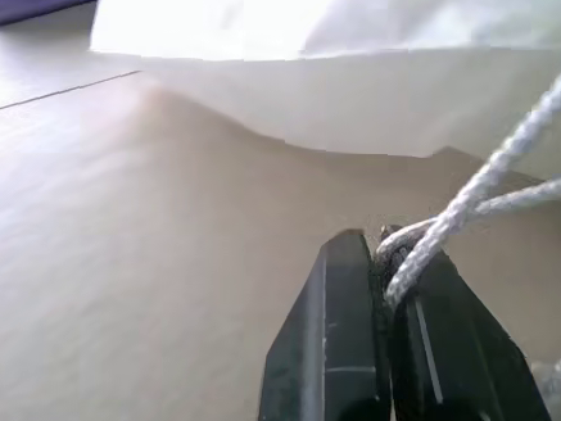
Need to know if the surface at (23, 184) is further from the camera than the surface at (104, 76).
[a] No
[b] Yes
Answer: a
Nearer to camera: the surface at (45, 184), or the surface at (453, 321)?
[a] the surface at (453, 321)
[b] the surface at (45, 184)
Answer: a
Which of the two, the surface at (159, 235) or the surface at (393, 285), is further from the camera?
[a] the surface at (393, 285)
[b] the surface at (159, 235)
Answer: b
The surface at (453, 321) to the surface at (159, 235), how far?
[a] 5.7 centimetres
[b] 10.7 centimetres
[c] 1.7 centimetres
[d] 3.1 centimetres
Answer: b
